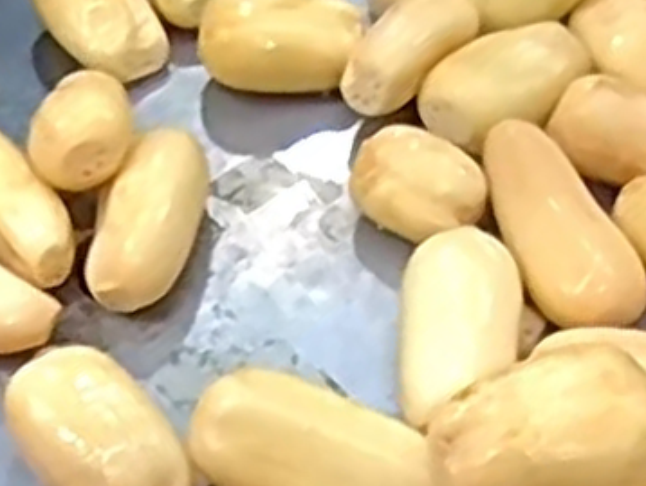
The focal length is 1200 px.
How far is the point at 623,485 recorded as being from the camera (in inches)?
23.11

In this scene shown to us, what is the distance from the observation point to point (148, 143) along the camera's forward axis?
2.709 ft

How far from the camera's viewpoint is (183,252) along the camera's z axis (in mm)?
797

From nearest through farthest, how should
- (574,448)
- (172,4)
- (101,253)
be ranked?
(574,448), (101,253), (172,4)

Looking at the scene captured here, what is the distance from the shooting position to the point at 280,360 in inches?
30.17

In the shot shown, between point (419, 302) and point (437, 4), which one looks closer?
point (419, 302)

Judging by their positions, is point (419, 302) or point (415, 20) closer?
point (419, 302)

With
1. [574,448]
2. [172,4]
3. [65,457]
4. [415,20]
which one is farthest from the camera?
[172,4]

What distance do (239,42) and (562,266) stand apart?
32.8 cm

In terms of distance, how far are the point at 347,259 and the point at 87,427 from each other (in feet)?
0.738

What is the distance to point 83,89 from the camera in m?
0.799

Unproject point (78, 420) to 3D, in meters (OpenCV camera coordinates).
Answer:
(-0.135, 0.098, 0.679)

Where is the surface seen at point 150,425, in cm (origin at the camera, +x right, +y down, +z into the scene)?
(-9.6, 10.2, 68.3)

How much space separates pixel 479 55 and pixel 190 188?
227mm

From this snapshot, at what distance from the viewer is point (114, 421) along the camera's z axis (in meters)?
0.678

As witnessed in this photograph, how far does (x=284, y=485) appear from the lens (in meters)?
0.644

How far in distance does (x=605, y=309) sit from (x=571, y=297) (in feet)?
0.073

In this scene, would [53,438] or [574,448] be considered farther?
[53,438]

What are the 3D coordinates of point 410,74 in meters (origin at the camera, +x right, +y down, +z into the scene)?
(0.063, -0.121, 0.863)

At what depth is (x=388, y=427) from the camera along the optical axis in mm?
663

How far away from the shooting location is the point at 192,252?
80.0 cm

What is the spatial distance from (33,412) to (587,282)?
333 mm

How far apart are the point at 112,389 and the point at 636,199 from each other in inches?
13.83
